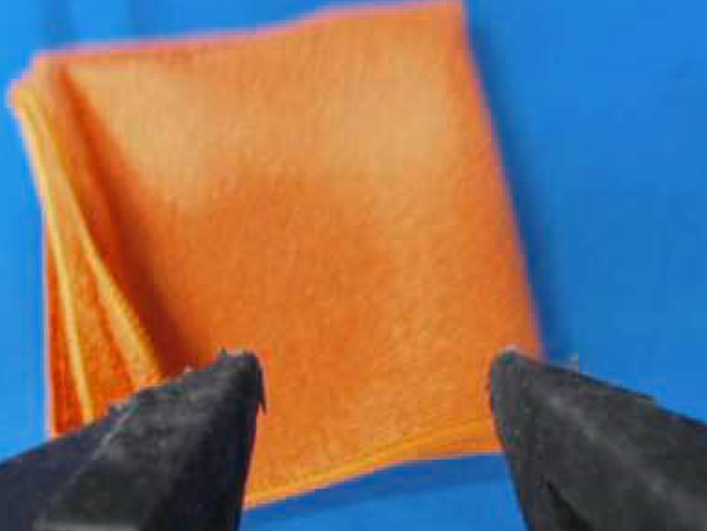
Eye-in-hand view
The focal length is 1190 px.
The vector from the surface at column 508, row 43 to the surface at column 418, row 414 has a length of 0.136 m.
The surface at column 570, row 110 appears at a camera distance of 0.391 m.
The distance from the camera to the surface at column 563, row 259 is 0.370 m.
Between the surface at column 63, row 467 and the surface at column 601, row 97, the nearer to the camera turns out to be the surface at column 63, row 467.
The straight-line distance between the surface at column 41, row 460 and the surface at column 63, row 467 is 0.003 m.
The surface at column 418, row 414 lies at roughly 0.338 m from the camera.
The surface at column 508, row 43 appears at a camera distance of 0.401 m.
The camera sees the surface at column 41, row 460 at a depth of 0.102 m.
